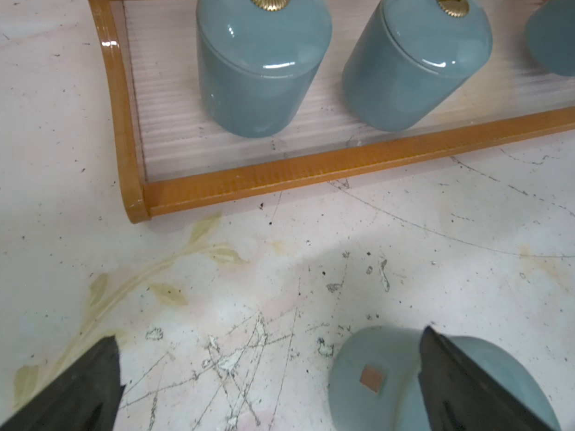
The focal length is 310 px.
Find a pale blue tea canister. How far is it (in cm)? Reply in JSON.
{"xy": [422, 48], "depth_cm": 18.3}
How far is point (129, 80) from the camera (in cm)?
21.6
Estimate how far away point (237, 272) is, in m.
0.21
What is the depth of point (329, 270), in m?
0.23
